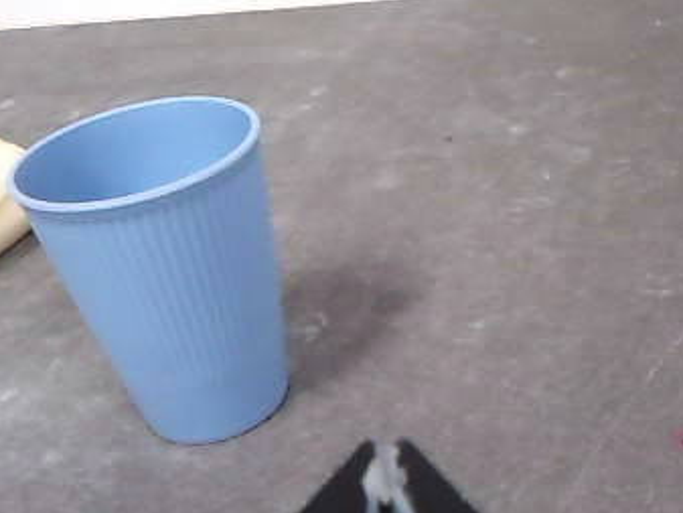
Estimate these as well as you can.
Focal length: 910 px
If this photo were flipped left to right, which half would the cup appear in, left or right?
right
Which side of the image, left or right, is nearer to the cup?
left
